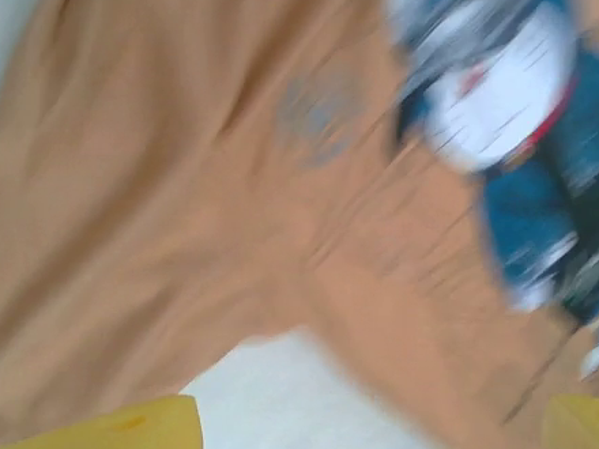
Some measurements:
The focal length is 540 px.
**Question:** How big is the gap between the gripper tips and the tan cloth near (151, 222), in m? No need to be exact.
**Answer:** The gap is 0.16 meters.

